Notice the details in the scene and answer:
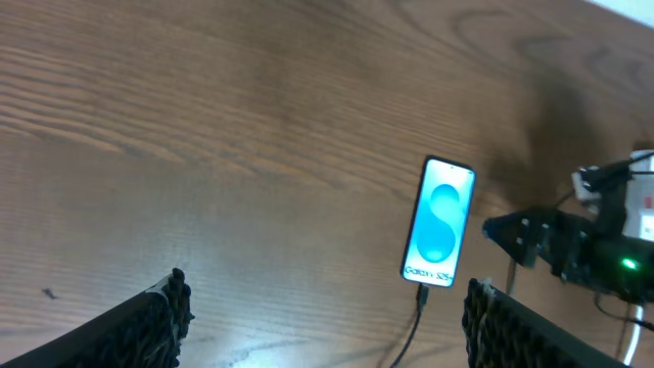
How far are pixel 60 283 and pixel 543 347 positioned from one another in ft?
1.332

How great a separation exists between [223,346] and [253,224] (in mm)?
137

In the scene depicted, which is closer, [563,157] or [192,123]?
[192,123]

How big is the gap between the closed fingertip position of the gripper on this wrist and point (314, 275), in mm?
304

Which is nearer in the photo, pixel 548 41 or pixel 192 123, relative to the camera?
pixel 192 123

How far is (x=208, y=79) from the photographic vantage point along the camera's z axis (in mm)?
360

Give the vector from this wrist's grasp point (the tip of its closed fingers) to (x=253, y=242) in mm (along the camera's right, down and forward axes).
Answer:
(-84, 31, 277)

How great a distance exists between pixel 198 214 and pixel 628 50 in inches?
27.21

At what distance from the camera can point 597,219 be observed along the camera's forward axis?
0.334 meters

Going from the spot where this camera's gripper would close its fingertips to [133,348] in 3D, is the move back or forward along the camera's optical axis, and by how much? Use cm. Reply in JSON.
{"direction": "back", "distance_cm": 2.1}

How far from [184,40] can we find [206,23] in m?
0.031

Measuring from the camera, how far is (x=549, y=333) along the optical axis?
67mm

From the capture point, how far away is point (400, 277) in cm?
41.9

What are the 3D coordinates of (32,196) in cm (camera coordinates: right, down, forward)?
(-28.7, 1.2, 31.7)

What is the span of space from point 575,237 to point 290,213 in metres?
0.294

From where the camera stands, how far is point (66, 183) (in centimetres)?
32.4

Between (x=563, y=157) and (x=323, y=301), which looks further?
(x=563, y=157)

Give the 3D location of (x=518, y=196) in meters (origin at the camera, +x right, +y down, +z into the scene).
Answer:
(0.268, 0.017, 0.469)

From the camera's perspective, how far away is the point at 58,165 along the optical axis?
0.323m

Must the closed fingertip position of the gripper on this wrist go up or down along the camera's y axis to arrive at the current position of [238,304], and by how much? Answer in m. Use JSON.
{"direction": "down", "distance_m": 0.099}

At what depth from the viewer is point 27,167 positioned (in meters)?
0.316

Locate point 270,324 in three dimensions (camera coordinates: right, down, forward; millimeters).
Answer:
(-68, 159, 376)

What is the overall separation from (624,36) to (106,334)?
74.3 centimetres

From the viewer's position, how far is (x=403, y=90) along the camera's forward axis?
1.384 feet

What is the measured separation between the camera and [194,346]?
355mm
